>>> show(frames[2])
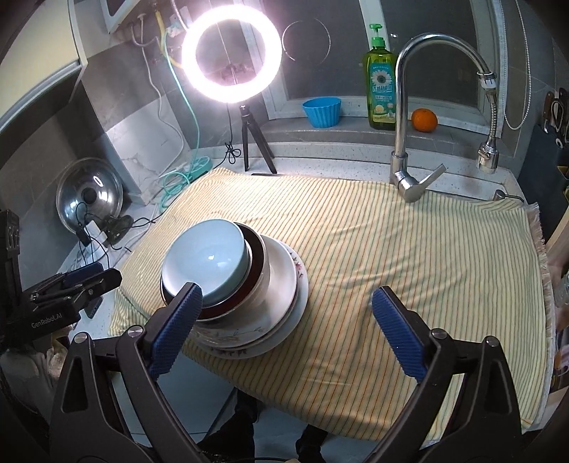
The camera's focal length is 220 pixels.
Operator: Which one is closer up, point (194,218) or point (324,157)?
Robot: point (194,218)
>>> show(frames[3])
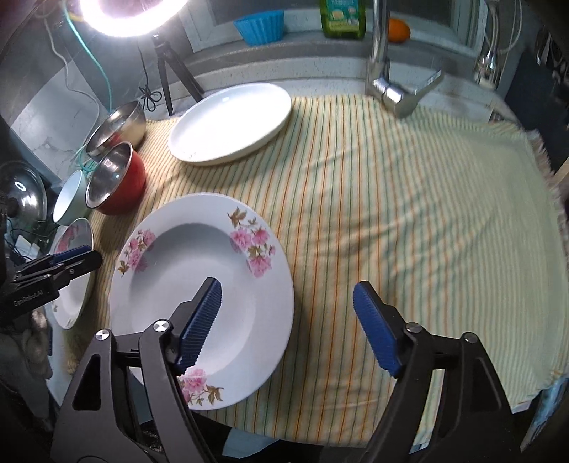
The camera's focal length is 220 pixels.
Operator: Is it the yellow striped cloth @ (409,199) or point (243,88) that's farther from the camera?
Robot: point (243,88)
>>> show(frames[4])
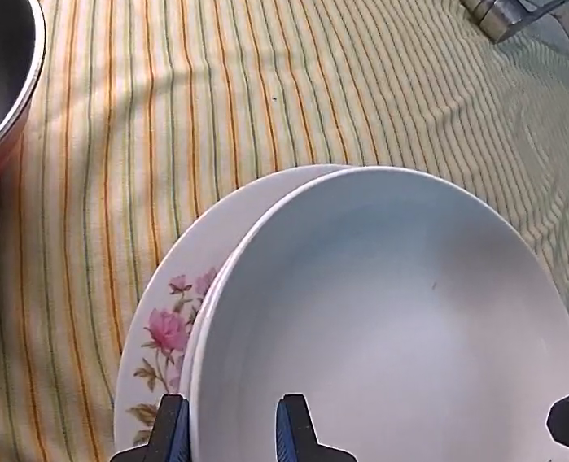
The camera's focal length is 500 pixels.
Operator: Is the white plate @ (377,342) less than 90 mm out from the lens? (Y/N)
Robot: N
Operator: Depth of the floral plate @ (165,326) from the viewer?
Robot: ~148 mm
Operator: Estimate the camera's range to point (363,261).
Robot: ~179 mm
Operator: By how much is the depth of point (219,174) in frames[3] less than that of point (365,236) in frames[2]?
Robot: 96 mm
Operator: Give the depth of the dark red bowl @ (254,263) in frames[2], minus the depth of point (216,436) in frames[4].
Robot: 109 mm
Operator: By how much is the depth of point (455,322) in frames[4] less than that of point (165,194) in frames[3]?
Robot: 57 mm
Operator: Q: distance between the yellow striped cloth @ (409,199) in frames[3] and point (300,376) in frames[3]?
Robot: ~194 mm
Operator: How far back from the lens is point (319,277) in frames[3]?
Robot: ~183 mm
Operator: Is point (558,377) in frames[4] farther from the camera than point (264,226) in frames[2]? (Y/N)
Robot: N
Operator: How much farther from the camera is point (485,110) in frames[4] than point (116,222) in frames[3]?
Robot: 69 mm
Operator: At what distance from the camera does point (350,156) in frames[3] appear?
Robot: ~233 mm
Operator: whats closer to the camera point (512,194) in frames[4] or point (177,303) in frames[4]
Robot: point (177,303) in frames[4]
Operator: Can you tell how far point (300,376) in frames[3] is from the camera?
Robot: ~148 mm
